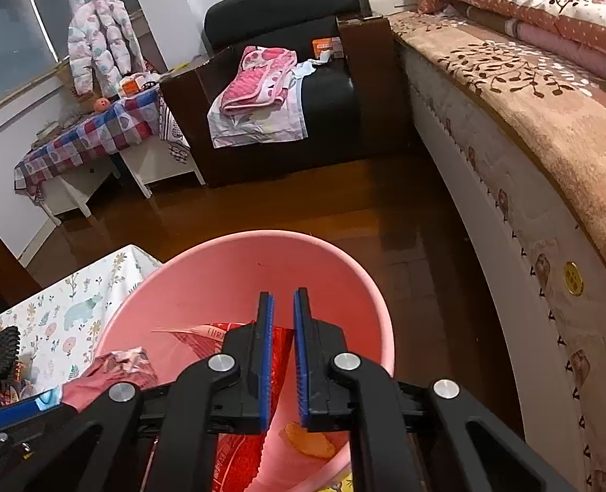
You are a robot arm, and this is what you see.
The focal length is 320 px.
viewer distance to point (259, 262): 11.3 inches
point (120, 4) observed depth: 45.2 inches
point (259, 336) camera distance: 3.8 inches
